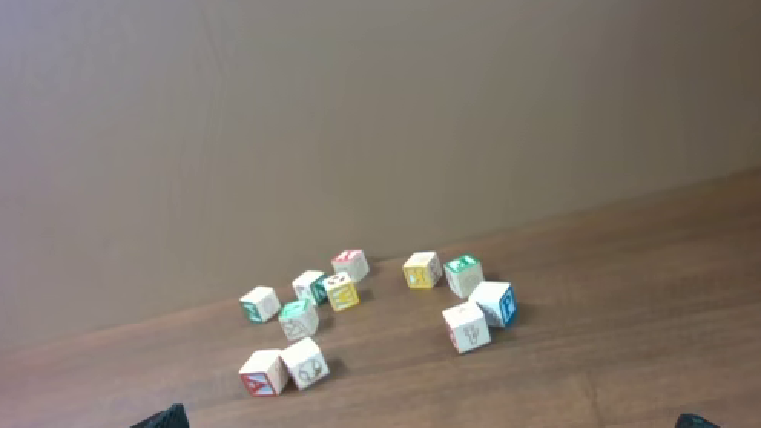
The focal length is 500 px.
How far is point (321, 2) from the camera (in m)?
0.524
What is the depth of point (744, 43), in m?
0.538
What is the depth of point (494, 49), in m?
0.543
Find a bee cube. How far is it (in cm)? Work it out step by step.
Position in the image: (462, 316)
Edge pixels: (460, 304), (474, 347)
Size in the image = √((474 - 460)² + (347 - 304)²) = 45 px
Real size ≈ 4.0 cm
Distance from the camera = focal length × real size / size in the image = 500 × 4.0 / 45 = 44.4 cm
